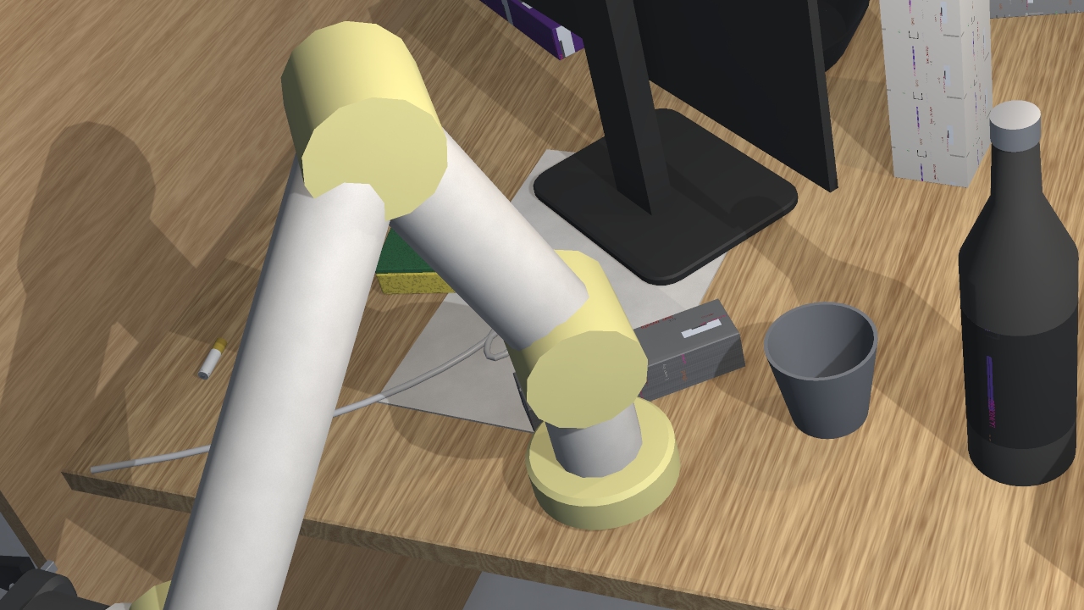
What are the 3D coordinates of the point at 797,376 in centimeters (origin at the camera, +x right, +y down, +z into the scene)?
(18.7, 5.2, 114.9)

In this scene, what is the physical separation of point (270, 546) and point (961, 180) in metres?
0.73

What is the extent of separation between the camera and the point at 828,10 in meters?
1.63

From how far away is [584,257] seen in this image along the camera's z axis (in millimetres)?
1137

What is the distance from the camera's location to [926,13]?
4.199 feet

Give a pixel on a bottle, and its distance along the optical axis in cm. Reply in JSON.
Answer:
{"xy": [1019, 315], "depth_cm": 101.8}

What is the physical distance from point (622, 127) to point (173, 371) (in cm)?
46.2

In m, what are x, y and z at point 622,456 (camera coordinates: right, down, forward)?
(0.060, 0.112, 1.165)

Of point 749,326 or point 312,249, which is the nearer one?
point 312,249

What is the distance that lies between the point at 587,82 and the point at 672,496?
0.58 metres

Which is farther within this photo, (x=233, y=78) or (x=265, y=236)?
(x=233, y=78)

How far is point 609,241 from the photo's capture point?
141.3cm

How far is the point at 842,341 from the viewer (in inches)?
47.69

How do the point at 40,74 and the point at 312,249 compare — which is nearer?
the point at 312,249

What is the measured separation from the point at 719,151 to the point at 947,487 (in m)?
0.45

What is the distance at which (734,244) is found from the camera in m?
1.38

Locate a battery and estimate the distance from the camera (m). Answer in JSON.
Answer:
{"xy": [212, 358], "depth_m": 1.414}

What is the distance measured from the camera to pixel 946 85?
1.32 meters

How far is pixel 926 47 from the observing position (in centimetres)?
130.1
